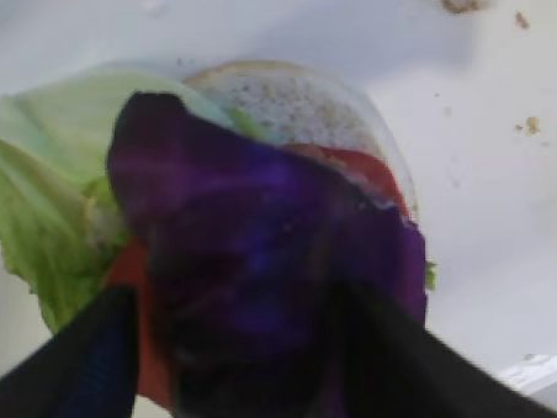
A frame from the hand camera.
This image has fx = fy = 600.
Figure out the depth difference between pixel (413, 63) and the closer pixel (132, 149)
(Unit: cm)
I'd say 5.9 cm.
How far into the scene is pixel (402, 352), counting from the camera in cm?
Pixel (402, 352) sits about 9.1 cm away.
Need the closer of pixel (223, 197) and pixel (463, 141) to the camera.
Pixel (223, 197) is nearer the lens.
